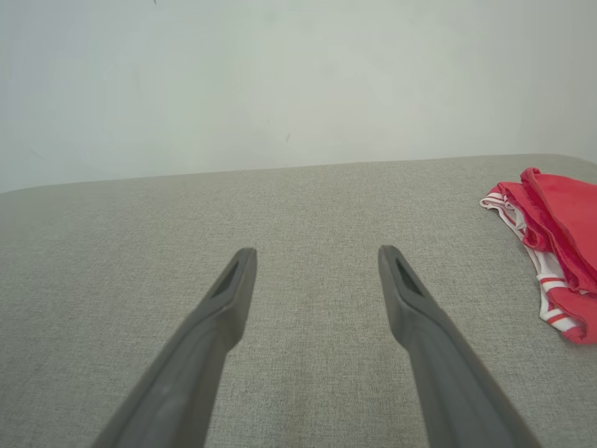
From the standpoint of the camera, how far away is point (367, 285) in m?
0.230

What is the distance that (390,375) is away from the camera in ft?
0.572

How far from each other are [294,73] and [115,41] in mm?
316

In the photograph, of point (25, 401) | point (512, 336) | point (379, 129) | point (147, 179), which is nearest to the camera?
point (512, 336)

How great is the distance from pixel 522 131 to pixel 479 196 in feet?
1.110

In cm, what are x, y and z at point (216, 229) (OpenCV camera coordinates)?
(-8.3, 0.6, 32.2)

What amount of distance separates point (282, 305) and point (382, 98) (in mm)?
458

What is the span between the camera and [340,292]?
0.229 m

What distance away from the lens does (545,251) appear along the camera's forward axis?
217 millimetres

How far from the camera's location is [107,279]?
282 millimetres

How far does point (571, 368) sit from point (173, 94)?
678 millimetres

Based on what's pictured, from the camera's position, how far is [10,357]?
9.17 inches

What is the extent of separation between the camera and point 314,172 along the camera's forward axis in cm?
43.6

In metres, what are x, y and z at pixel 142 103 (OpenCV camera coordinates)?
(-0.297, -0.229, 0.622)

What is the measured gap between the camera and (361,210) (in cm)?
31.7

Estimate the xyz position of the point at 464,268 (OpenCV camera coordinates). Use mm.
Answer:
(132, 35, 228)

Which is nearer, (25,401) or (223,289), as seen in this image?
(223,289)

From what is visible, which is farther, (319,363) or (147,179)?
(147,179)

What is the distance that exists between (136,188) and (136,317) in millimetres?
275

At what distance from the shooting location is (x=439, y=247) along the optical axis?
0.251 meters

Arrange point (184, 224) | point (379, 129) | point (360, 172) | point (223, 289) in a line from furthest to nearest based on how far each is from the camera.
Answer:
point (379, 129)
point (360, 172)
point (184, 224)
point (223, 289)

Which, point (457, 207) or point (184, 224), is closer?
point (457, 207)

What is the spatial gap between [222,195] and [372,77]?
338mm
